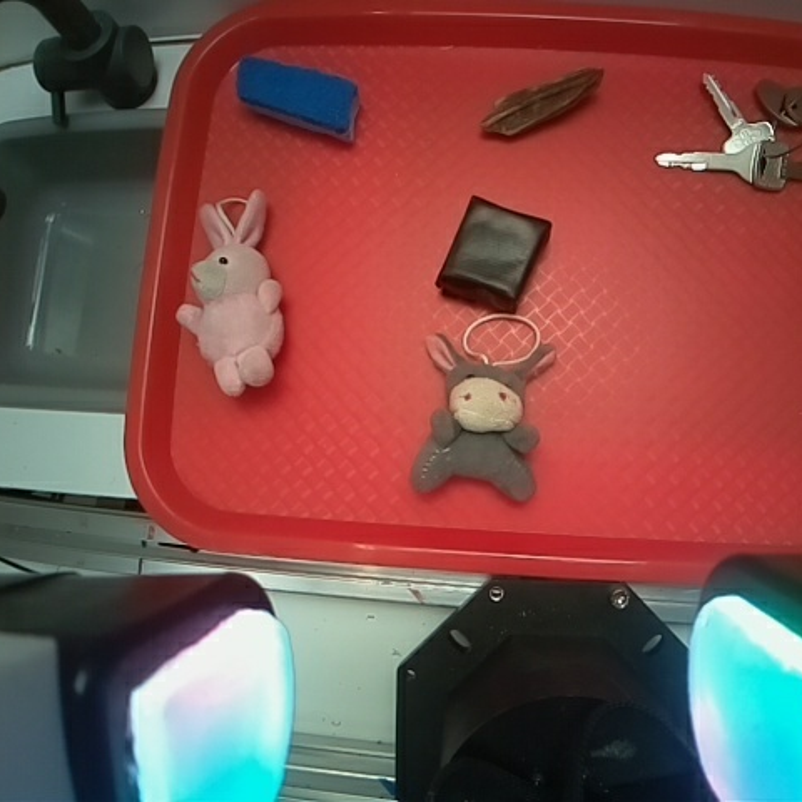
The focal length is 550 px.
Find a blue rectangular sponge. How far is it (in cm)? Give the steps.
Position in the image: (299, 97)
Opposite edges: (289, 123), (306, 67)
Span in the image = sqrt((306 - 289)^2 + (123 - 67)^2) = 59 px
Actual span ≈ 3.2 cm
Depth = focal length * actual span / span in the image = 550 * 3.2 / 59 = 29.8 cm
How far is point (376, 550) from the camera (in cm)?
27.2
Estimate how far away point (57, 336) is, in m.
0.31
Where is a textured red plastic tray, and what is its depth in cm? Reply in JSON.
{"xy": [769, 450], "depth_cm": 28.2}
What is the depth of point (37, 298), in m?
0.31
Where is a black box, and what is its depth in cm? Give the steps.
Position in the image: (493, 251)
Opposite edges: (473, 302), (512, 212)
Span in the image = sqrt((512 - 473)^2 + (302 - 212)^2) = 98 px
Actual span ≈ 4.9 cm
Depth = focal length * actual span / span in the image = 550 * 4.9 / 98 = 27.5 cm
